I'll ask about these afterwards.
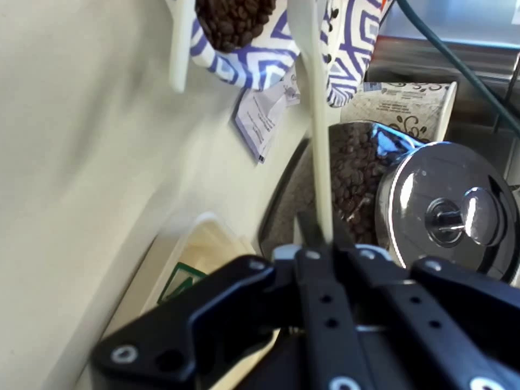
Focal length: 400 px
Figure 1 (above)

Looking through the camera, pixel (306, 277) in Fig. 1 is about 11.1 cm away.
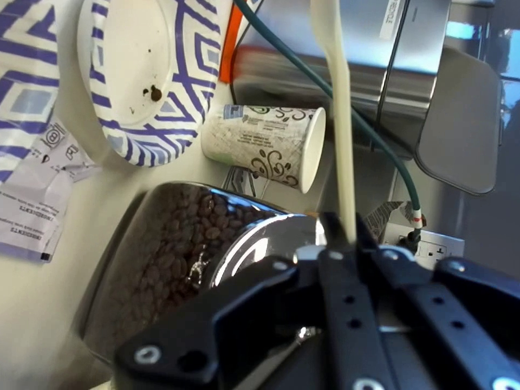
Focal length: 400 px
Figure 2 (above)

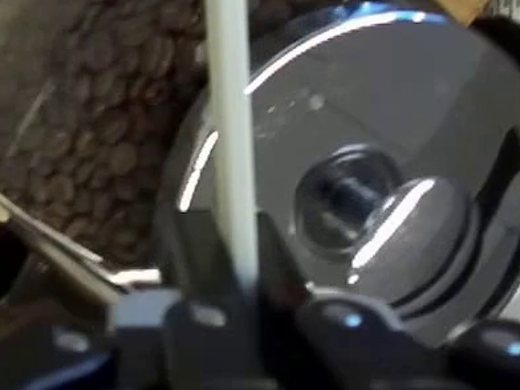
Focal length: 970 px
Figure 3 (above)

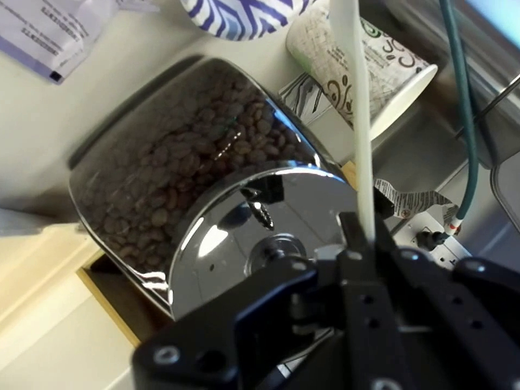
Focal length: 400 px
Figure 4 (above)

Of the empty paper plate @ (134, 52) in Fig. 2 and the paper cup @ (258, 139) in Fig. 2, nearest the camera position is the empty paper plate.
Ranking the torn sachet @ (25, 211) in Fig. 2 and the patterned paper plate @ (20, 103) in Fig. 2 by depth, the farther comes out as the torn sachet.
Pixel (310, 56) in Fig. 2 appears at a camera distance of 42.4 cm.
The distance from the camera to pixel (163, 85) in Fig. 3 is 29.4 cm.
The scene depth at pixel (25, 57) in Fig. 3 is 30.7 cm.
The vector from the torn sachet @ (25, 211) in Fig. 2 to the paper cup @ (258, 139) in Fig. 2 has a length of 21.8 cm.
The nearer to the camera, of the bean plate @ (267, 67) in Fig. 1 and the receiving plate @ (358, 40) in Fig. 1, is the bean plate.
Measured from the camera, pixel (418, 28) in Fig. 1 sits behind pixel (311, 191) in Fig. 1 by 10.7 cm.
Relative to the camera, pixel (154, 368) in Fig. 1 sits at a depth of 8.3 cm.
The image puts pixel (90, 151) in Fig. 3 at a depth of 29.5 cm.
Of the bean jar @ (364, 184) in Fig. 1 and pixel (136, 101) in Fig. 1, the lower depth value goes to pixel (136, 101) in Fig. 1.
